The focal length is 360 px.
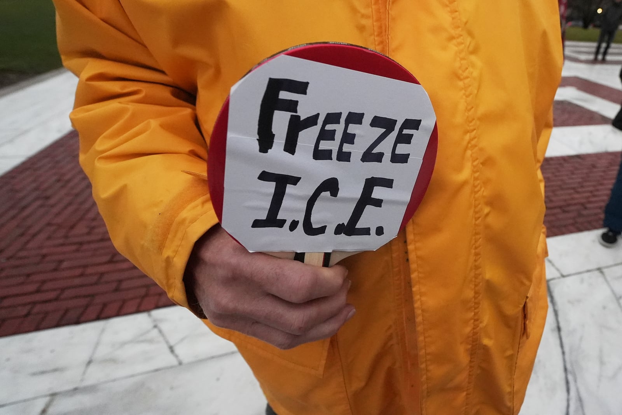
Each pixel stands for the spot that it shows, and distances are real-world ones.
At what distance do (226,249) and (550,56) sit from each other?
66 centimetres

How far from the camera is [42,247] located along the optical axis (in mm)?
2588

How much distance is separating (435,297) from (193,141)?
21.2 inches

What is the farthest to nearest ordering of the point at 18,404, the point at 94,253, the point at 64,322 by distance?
the point at 94,253, the point at 64,322, the point at 18,404

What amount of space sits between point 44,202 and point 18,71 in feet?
14.4

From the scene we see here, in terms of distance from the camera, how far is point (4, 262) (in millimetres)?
2475

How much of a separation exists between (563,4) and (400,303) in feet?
11.5

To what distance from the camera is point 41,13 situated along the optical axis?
3881 millimetres

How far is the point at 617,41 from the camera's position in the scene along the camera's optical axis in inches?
521

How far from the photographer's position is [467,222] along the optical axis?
1.92ft

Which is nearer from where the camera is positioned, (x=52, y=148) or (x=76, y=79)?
(x=52, y=148)

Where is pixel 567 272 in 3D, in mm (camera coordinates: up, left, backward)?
(-420, -1673, -2324)

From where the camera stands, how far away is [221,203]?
0.47 metres

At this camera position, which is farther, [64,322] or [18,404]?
[64,322]

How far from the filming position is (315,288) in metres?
0.50

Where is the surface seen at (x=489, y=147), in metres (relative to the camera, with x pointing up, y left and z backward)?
(0.10, -0.29, -0.57)

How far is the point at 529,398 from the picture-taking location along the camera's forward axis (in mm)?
1689

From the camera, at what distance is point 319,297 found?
0.52 metres

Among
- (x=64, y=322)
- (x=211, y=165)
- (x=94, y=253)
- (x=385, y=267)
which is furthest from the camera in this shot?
(x=94, y=253)

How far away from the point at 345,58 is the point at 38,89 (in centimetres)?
739

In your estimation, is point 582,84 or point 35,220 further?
point 582,84

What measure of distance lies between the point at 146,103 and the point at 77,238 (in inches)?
98.3

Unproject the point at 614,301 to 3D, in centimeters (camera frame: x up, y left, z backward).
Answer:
(-56, -182, -213)
